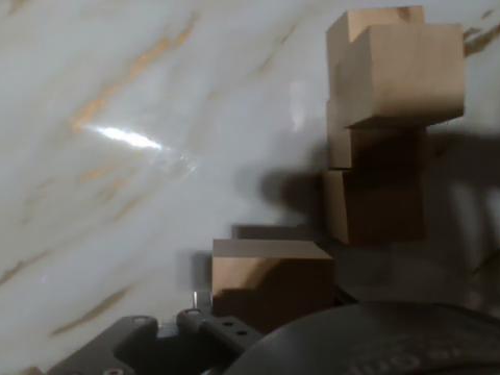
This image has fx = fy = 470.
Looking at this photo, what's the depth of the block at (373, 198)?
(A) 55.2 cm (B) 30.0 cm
B
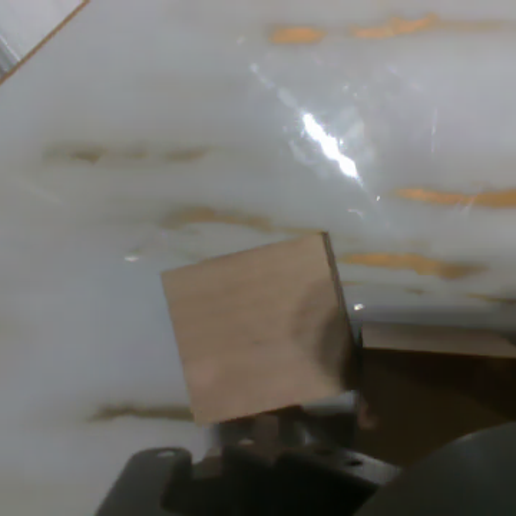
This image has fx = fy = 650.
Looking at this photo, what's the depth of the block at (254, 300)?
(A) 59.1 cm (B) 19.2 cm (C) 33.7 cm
B
